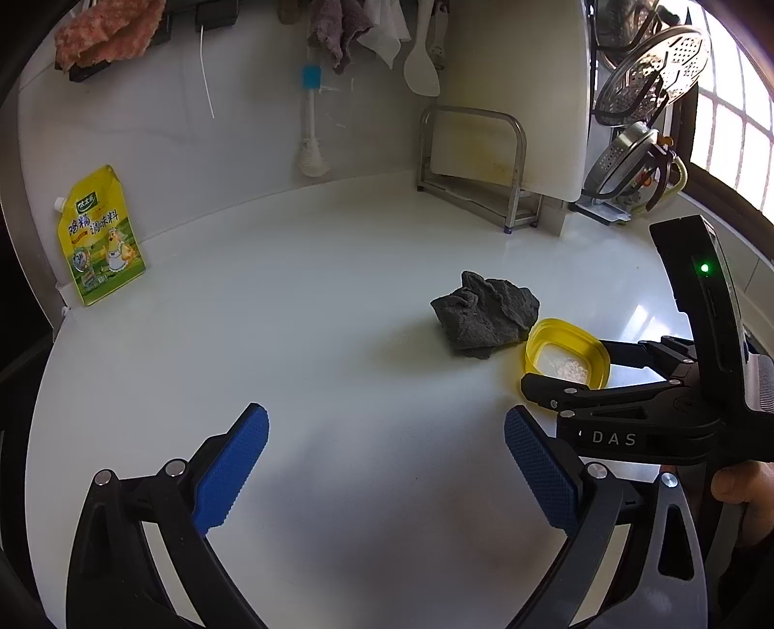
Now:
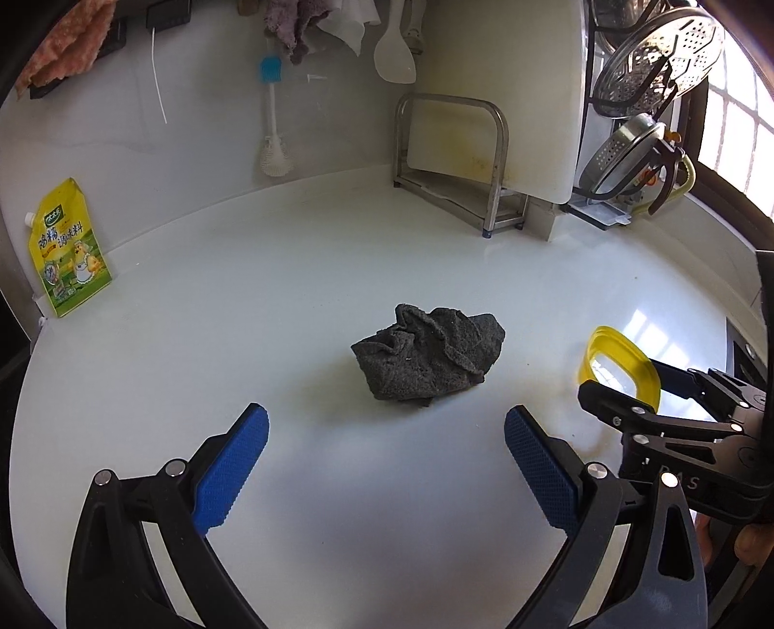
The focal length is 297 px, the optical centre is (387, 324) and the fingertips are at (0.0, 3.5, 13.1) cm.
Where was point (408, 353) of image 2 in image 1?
[475, 310]
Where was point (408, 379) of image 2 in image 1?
[477, 329]
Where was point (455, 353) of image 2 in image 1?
[509, 310]
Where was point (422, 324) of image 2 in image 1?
[483, 287]
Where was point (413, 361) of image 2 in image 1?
[478, 316]
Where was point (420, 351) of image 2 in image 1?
[482, 309]
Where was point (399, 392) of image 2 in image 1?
[472, 339]
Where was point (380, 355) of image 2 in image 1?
[457, 307]
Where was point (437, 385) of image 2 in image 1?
[498, 336]
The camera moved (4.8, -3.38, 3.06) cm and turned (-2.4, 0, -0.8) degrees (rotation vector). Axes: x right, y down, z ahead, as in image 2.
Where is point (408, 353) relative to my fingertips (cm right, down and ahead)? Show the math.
In image 1: (475, 310)
Lens distortion: small
Without the rotation = (475, 310) rotated by (2.4, 0, 0.8) degrees = (476, 299)
Parallax in x = 476 - 408 = 68 px
Pixels from centre = 476 - 387 = 89 px
Depth = (focal length × move right - pixels from centre × move ahead) / parallax = (297 × 4.8 - 89 × 3.06) / 68 = (1425.6 - 272.34) / 68 = 1153.26 / 68 = 17.0 cm
Right of the camera = (x - centre x) × depth / focal length = (408 - 387) × 17.0 / 297 = 1.2 cm
Down from the camera = (y - centre y) × depth / focal length = (353 - 324) × 17.0 / 297 = 1.7 cm
From the fingertips = (right, down, depth) - fingertips = (1.2, 1.7, 17.0) - (0.0, 3.5, 13.1) = (1.2, -1.8, 3.9) cm
If I closed now, would that point be between the fingertips? no
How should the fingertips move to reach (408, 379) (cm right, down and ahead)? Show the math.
In image 1: (477, 329)
Lens distortion: small
Without the rotation = (477, 329) rotated by (2.4, 0, 0.8) degrees = (477, 318)
Parallax in x = 477 - 408 = 69 px
Pixels from centre = 477 - 387 = 90 px
Depth = (focal length × move right - pixels from centre × move ahead) / parallax = (297 × 4.8 - 90 × 3.06) / 69 = (1425.6 - 275.4) / 69 = 1150.2 / 69 = 16.7 cm
Right of the camera = (x - centre x) × depth / focal length = (408 - 387) × 16.7 / 297 = 1.2 cm
Down from the camera = (y - centre y) × depth / focal length = (379 - 324) × 16.7 / 297 = 3.1 cm
From the fingertips = (right, down, depth) - fingertips = (1.2, 3.1, 16.7) - (0.0, 3.5, 13.1) = (1.2, -0.4, 3.6) cm
If I closed now, would that point be between the fingertips? no
